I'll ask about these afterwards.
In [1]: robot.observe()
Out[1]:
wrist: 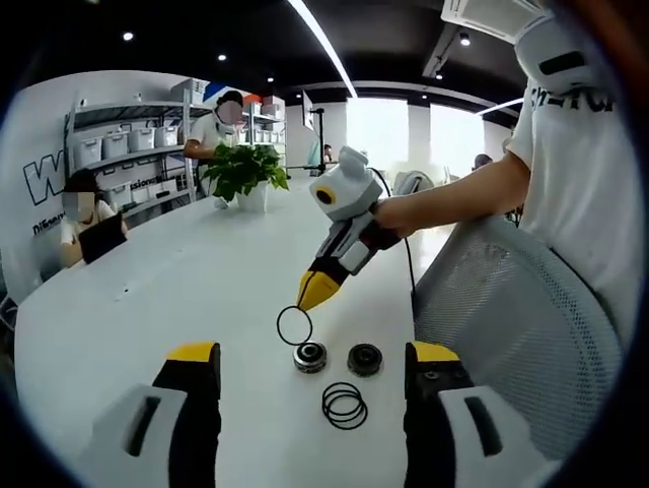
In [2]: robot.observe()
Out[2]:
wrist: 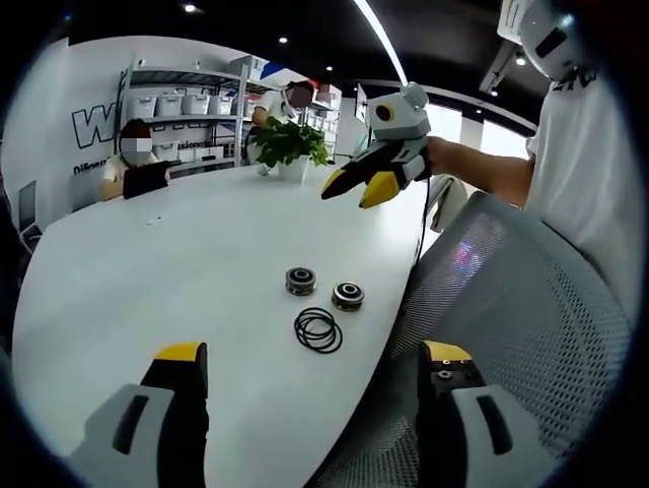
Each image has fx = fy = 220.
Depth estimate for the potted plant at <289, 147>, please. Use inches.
33.8

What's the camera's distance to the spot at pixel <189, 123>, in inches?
80.4

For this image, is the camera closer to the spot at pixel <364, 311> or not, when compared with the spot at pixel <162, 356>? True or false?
False.

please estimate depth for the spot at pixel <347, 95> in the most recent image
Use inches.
194.3

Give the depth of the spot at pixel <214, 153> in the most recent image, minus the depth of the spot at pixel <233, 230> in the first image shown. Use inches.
65.3

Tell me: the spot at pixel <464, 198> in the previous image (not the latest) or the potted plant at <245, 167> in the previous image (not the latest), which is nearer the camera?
spot at pixel <464, 198> in the previous image (not the latest)

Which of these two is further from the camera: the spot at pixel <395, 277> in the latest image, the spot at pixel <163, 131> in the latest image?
spot at pixel <163, 131> in the latest image

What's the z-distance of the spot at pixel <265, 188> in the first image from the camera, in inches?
34.7

